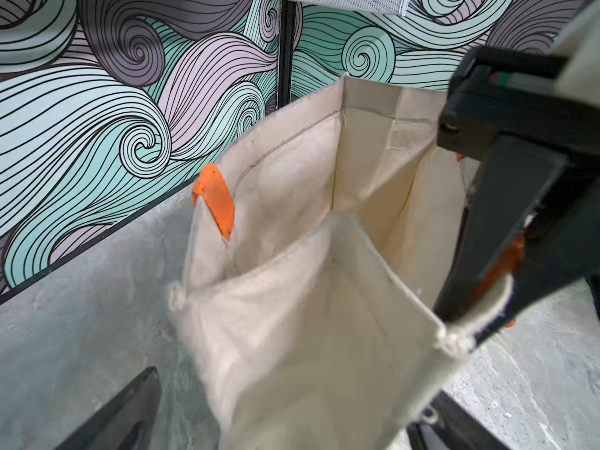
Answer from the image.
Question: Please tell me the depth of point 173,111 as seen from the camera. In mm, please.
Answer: About 491 millimetres.

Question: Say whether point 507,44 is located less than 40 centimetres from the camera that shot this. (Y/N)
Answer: N.

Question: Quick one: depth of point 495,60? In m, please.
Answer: About 0.109 metres.

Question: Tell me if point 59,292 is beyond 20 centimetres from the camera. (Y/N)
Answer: Y.

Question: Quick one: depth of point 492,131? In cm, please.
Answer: About 10.9 centimetres.

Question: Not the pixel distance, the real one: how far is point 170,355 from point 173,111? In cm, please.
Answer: About 42.5 centimetres.

